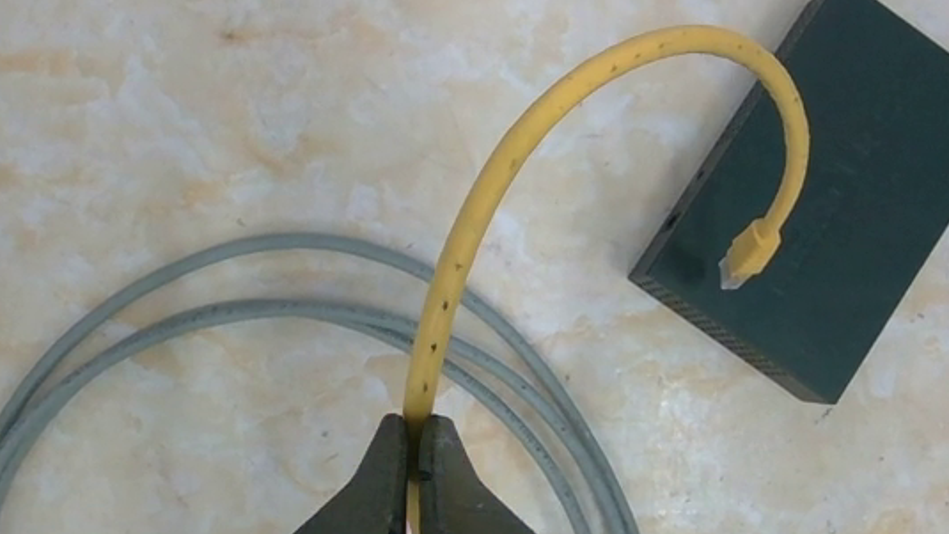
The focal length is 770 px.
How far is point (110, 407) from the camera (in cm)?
33.0
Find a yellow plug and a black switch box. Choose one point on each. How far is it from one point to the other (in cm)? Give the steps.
Yellow plug: at (747, 256), depth: about 27.6 cm
Black switch box: at (910, 119), depth: about 32.9 cm
Offset across the image: about 11.5 cm
Depth offset = 32.9 - 27.6 = 5.3 cm
Distance = sqrt(offset across the image^2 + depth offset^2) = sqrt(11.5^2 + 5.3^2) = 12.7 cm
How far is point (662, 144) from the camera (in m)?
0.348
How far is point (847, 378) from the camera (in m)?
0.324
